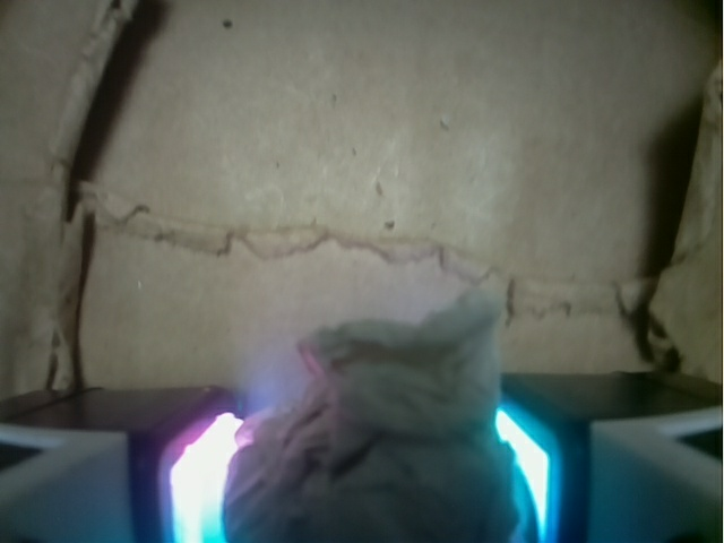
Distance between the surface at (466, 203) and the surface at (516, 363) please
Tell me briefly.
Somewhere around 2.9 cm.
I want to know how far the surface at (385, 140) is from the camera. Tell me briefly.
Its depth is about 6.1 cm.
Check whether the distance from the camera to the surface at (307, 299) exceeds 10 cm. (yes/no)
No
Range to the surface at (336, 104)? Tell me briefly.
Somewhere near 6.1 cm.
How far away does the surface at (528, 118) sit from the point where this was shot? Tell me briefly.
That's 6.4 cm.
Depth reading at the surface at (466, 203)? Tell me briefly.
Roughly 6.2 cm from the viewpoint.
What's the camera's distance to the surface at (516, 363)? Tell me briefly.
I'd say 6.3 cm.
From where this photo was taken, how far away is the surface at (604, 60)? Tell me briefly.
Its depth is about 6.5 cm.
